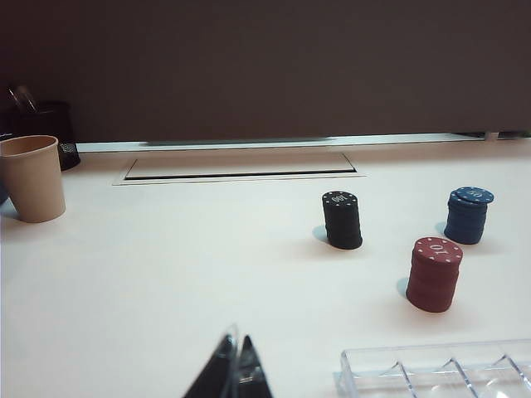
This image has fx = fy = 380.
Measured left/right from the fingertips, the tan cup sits 27 cm left.
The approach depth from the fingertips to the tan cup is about 33 cm.
